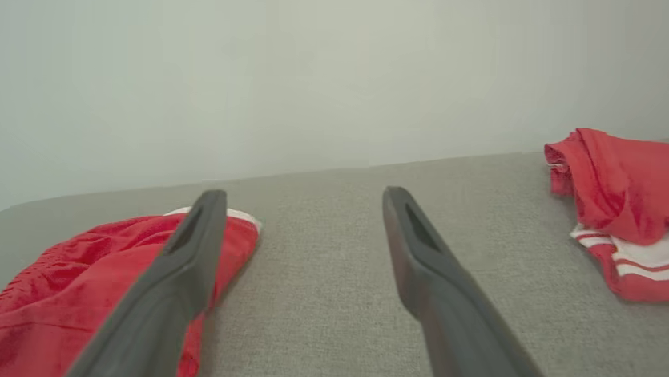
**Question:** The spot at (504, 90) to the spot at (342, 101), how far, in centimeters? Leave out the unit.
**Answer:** 22.5

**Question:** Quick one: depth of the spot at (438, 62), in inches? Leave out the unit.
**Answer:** 21.4

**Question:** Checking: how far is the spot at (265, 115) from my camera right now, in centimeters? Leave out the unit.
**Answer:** 61.8

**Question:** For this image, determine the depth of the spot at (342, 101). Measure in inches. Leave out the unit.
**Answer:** 23.2

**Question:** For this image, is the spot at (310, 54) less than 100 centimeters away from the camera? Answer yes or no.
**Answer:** yes

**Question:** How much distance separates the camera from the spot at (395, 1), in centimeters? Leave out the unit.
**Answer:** 52.0

